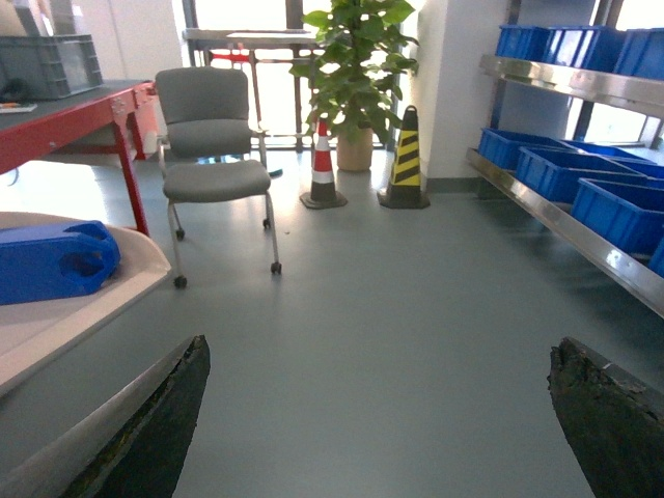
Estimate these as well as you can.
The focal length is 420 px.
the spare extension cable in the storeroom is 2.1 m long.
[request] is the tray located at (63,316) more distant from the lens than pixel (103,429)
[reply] yep
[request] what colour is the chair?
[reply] the chair is grey.
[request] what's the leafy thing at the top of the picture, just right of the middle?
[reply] a potted plant
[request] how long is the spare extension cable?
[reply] it's 2.1 m long.
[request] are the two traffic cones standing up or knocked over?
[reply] standing upright
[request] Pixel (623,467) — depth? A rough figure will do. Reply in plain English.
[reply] Somewhere near 8 centimeters.
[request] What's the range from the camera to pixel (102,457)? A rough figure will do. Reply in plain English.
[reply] Looks like 6 centimeters.
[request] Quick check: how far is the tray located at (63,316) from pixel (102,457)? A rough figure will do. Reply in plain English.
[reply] I get 26 centimeters.
